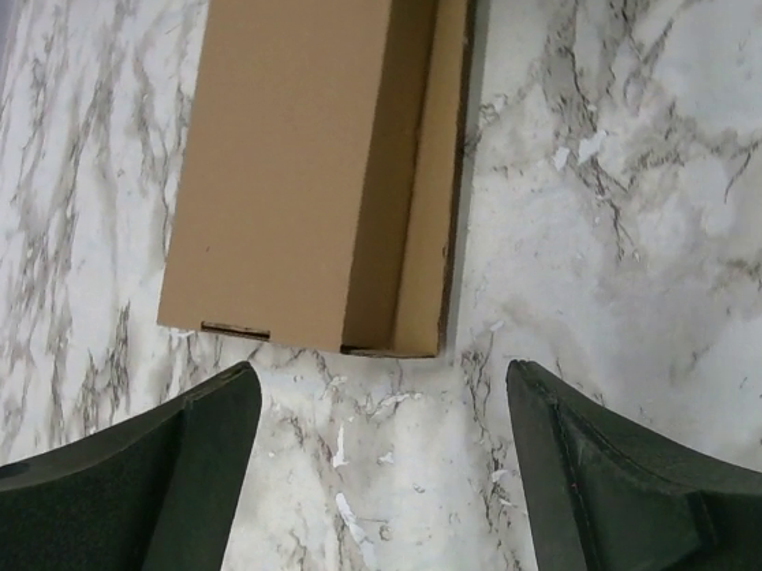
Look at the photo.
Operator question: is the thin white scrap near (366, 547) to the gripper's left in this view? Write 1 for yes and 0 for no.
1
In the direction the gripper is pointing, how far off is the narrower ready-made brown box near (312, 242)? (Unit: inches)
about 3.2 in
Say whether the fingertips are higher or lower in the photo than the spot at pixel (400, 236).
lower
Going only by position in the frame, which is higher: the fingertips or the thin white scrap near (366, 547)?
the fingertips
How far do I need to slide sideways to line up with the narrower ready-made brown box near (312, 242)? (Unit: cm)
3.2 cm left
